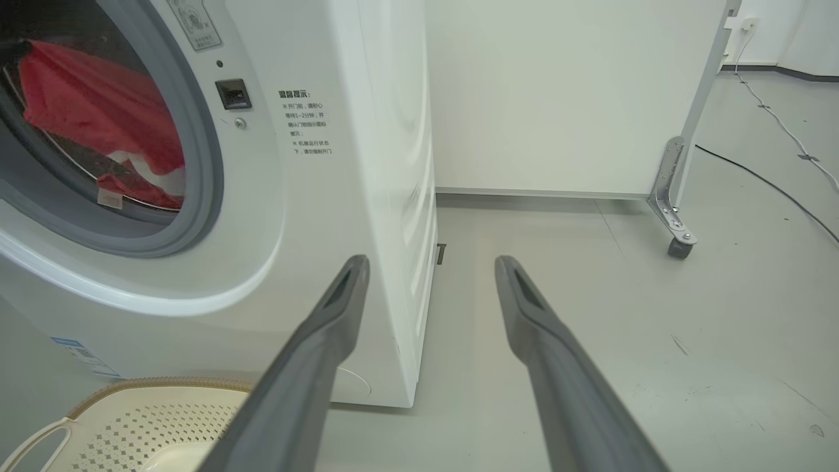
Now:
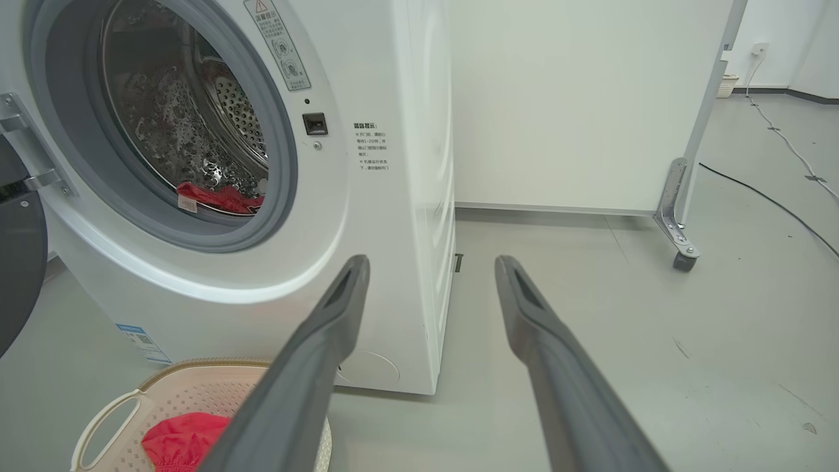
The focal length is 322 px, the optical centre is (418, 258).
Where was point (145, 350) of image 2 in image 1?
[89, 364]
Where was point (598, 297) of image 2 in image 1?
[589, 289]
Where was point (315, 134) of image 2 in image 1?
[236, 108]
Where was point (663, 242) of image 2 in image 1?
[657, 228]
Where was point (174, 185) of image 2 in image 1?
[95, 177]
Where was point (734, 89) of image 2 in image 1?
[723, 66]
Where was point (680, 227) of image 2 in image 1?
[675, 210]
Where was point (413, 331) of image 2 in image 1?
[383, 343]
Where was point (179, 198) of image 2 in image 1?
[100, 192]
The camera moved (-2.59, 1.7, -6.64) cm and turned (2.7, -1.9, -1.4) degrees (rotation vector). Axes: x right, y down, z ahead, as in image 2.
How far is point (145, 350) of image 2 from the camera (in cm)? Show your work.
Same point in image 1: (89, 364)
Lens distortion: too large to triangulate
Depth by eye ≈ 59.4 cm
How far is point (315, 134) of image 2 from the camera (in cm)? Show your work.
Same point in image 1: (236, 108)
Lens distortion: small
Without the rotation = (236, 108) rotated by (-2.7, 1.9, 1.4) degrees = (257, 124)
Shift in x = 257 - 315 = -58 px
Pixels from centre = 257 - 418 = -161 px
Depth = (focal length * move right - pixels from centre * move ahead) / shift = (322 * (-2.59) - (-161) * (-6.64)) / (-58) = (-833.98 - 1069.04) / (-58) = -1903.02 / (-58) = 32.8 cm
